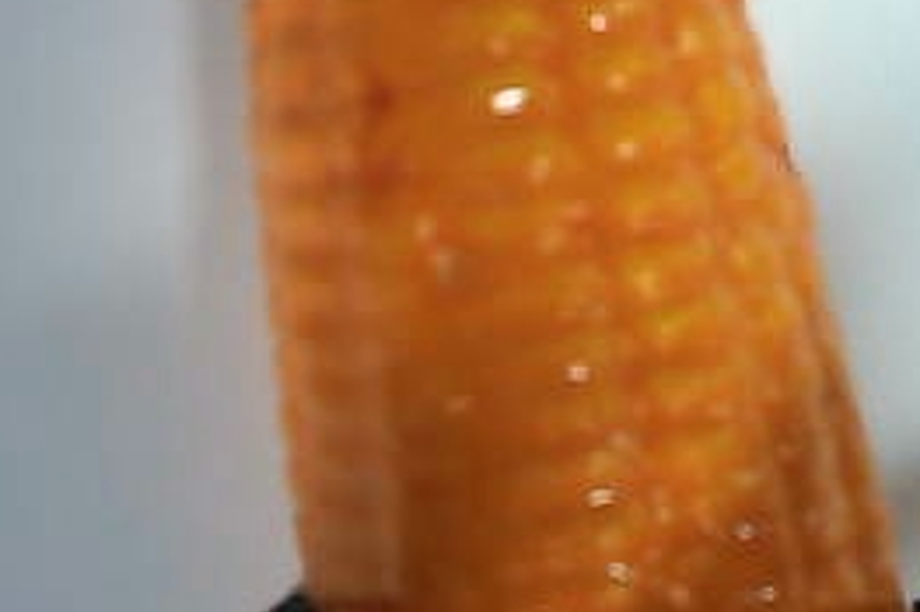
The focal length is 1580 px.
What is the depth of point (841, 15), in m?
0.153
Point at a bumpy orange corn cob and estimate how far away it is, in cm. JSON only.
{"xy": [557, 417], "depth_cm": 10.7}
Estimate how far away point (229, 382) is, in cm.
15.1
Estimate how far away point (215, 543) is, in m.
0.155
